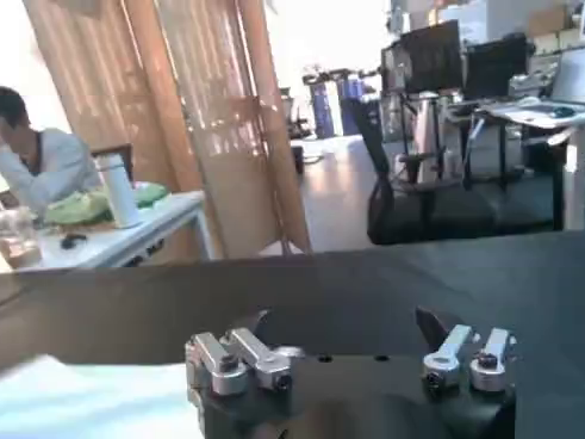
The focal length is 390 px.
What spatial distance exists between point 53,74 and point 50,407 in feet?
7.84

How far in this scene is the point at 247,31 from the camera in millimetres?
2417

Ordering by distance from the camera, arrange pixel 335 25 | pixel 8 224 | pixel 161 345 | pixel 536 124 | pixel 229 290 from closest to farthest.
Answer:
1. pixel 161 345
2. pixel 229 290
3. pixel 8 224
4. pixel 536 124
5. pixel 335 25

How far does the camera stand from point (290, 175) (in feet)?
7.83

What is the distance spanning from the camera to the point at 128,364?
47.0cm

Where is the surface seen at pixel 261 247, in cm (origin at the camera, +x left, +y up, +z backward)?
(20.7, -19.2, -269.7)

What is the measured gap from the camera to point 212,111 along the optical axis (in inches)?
94.12

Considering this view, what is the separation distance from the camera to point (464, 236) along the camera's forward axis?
5.101 ft

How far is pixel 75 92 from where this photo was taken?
2.39 metres

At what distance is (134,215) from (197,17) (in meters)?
1.67

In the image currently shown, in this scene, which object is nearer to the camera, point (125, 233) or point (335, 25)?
point (125, 233)

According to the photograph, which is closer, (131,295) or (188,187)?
(131,295)

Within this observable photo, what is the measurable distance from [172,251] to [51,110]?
106.8 centimetres

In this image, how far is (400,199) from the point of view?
1.60 meters

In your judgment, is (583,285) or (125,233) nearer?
(583,285)

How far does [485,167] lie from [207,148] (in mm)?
2631

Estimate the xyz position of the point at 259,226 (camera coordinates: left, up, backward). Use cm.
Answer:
(22.1, -4.5, -268.3)

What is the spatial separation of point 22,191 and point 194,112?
3.307ft

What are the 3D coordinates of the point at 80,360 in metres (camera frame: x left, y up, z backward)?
(0.262, -0.175, -0.500)

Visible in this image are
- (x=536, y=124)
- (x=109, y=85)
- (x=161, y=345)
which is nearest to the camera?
(x=161, y=345)

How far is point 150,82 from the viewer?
99.83 inches

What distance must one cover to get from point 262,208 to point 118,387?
7.491 ft

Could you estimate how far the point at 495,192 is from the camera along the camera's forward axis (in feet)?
9.92
